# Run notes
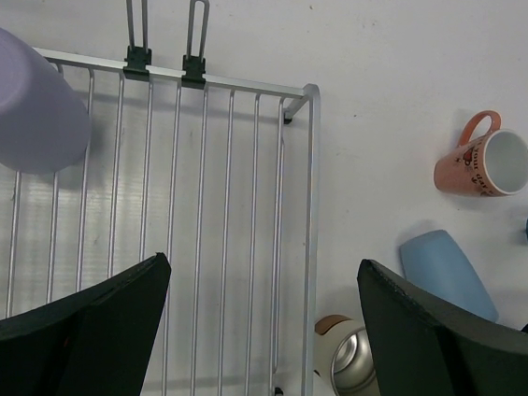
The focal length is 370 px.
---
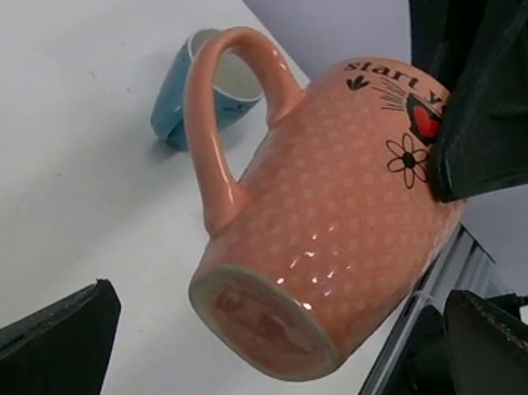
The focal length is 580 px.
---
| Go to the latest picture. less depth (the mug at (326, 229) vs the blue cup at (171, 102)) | The mug |
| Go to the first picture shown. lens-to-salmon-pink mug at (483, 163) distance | 365 mm |
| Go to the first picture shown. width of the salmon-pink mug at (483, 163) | 79 mm |
